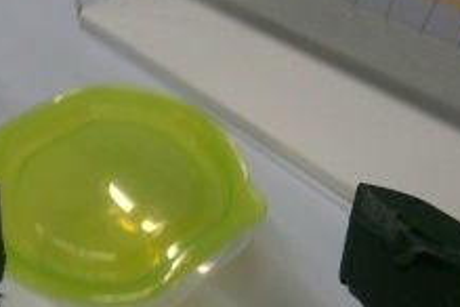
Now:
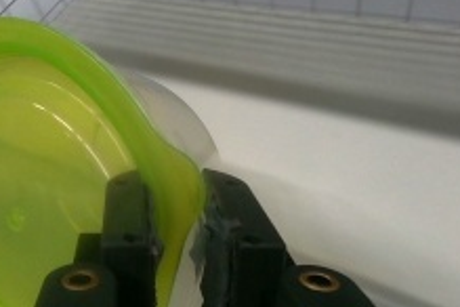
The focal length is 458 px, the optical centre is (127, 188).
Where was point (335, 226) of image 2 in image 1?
[393, 185]
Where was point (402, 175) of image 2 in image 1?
[459, 169]
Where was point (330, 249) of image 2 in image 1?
hidden
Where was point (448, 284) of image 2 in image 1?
out of view
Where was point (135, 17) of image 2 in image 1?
out of view
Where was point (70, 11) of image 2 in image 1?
out of view
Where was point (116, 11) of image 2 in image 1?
out of view
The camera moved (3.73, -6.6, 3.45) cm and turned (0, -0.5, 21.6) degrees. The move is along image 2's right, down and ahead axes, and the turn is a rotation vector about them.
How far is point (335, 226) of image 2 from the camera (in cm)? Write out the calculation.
Same point in image 1: (393, 185)
Lens distortion: small
Without the rotation = (393, 185) rotated by (0, 0.5, -21.6) degrees = (378, 86)
Shift in y = 86 - 226 = -140 px
Pixels from centre = 86 - 188 = -102 px
Depth = (focal length · move down - pixels from centre · move ahead) / shift = (458 · (-6.6) - (-102) · 3.45) / (-140) = (-3022.8 - (-351.9)) / (-140) = -2670.9 / (-140) = 19.1 cm
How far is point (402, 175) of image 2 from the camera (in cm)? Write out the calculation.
Same point in image 1: (459, 169)
Lens distortion: small
Without the rotation = (459, 169) rotated by (0, 0.5, -21.6) degrees = (434, 47)
Shift in y = 47 - 175 = -128 px
Pixels from centre = 47 - 188 = -141 px
Depth = (focal length · move down - pixels from centre · move ahead) / shift = (458 · (-6.6) - (-141) · 3.45) / (-128) = (-3022.8 - (-486.45)) / (-128) = -2536.35 / (-128) = 19.8 cm
